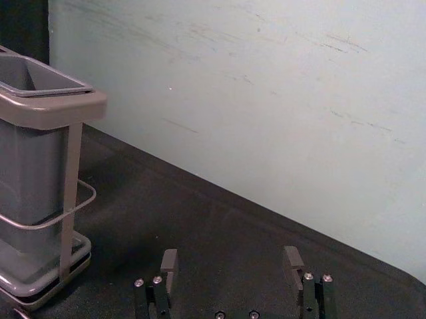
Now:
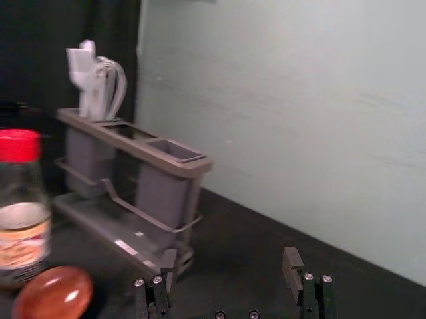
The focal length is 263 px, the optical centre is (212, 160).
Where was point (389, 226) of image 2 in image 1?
[339, 189]
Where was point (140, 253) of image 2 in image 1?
out of view
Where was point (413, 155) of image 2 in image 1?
[374, 113]
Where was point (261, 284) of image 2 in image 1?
[196, 283]
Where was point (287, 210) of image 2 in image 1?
[235, 171]
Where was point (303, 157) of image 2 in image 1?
[257, 110]
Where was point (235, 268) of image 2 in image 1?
[160, 261]
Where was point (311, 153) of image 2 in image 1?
[266, 106]
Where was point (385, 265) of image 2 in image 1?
[331, 227]
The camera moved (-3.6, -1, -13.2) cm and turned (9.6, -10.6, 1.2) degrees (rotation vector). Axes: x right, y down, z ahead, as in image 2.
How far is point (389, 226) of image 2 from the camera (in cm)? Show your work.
Match in image 1: (339, 189)
Lens distortion: small
With the camera's turn undone = (339, 189) rotated by (-9.6, 10.6, -1.2) degrees = (413, 238)
Parallax in x = 413 − 389 = 24 px
Pixels from centre = 413 − 212 = 201 px
Depth = (focal length × move right − pixels from centre × move ahead) / parallax = (263 × (-3.6) − 201 × (-13.2)) / 24 = (-946.8 − (-2653.2)) / 24 = 1706.4 / 24 = 71.1 cm
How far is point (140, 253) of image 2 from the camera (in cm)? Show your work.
Match in image 1: out of view, so can't triangulate
Depth ≈ 35.0 cm
